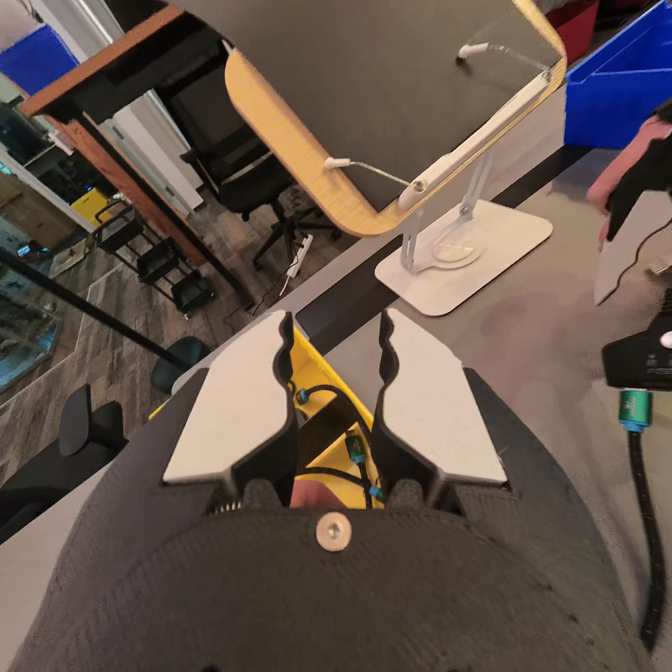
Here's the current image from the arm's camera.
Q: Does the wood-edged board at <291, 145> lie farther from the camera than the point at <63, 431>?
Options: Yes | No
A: No
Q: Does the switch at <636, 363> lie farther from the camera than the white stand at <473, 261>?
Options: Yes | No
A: No
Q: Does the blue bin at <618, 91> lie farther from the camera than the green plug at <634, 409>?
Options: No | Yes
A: Yes
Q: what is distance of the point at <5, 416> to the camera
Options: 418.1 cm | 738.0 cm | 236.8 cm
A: 236.8 cm
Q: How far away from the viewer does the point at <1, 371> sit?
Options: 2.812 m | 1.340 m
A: 2.812 m
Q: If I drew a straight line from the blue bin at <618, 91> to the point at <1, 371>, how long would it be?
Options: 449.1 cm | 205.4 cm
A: 449.1 cm
